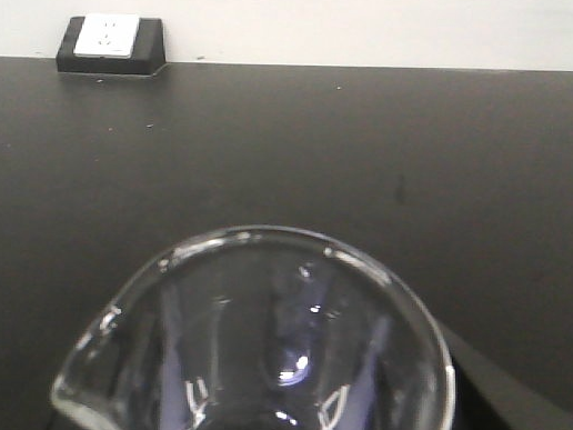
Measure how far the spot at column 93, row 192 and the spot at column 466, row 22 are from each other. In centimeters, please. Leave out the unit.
63.1

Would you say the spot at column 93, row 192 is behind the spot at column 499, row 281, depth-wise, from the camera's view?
yes

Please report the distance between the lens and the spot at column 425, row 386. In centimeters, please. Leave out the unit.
9.6

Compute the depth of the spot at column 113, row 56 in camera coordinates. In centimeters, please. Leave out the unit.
80.6

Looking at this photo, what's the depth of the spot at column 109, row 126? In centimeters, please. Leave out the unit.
63.1

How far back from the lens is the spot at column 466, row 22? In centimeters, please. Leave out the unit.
84.4

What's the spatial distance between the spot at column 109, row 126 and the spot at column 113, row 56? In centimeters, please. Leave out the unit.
22.6

